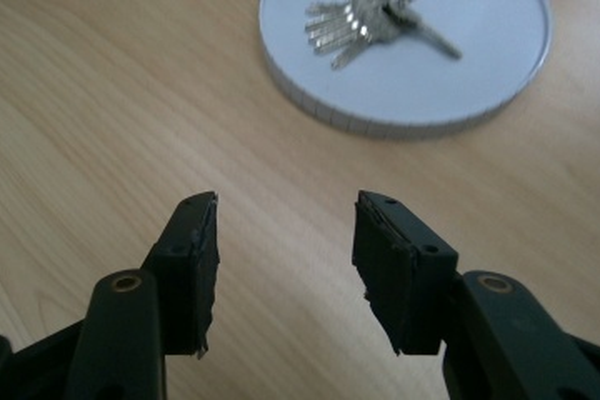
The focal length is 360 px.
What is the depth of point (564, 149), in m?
0.19
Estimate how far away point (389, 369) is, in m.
0.16
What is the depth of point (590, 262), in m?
0.17
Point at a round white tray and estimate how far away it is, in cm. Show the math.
Location: (407, 92)
Edges: (269, 68), (539, 68)
Size in pixels = 539 - 269 = 270 px
Real size ≈ 14.9 cm
Distance = focal length × real size / size in pixels = 360 × 14.9 / 270 = 19.9 cm
